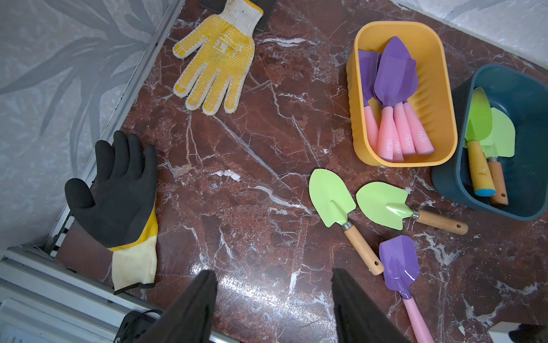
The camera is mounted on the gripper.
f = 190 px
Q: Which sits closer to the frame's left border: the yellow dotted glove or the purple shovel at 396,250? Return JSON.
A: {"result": "the yellow dotted glove"}
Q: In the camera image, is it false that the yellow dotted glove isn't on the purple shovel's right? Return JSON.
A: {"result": "no"}
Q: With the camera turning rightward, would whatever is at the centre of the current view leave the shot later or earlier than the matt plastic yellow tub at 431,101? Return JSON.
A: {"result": "earlier"}
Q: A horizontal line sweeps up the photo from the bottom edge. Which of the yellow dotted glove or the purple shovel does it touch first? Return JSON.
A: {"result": "the purple shovel"}
